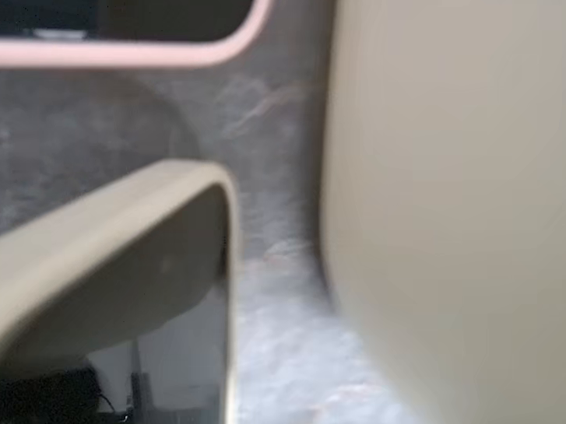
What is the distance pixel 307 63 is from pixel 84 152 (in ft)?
0.176

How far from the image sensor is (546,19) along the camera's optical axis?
0.069 metres

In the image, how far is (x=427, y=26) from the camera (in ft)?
0.283

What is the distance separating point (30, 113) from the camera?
7.6 centimetres

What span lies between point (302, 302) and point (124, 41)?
0.081m

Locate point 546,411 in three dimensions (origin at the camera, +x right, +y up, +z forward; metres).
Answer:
(0.033, -0.024, 0.078)

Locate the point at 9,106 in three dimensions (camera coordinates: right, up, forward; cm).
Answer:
(-4.2, 1.5, 7.3)

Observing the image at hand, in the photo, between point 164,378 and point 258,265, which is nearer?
point 164,378

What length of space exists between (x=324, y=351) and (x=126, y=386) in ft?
0.226

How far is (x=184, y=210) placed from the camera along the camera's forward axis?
78 millimetres

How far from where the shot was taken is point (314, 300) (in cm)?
13.8

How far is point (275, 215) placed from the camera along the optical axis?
0.395ft

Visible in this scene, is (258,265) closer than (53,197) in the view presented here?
No

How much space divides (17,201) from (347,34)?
0.070 metres

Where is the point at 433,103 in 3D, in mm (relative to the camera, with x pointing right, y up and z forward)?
(22, 16, 87)

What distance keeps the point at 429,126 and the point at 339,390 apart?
0.091 metres

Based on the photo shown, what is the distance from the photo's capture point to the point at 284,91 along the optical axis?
113 mm

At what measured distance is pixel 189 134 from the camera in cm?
9.8

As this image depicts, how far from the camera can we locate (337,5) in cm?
11.7

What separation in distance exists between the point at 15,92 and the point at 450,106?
66 mm
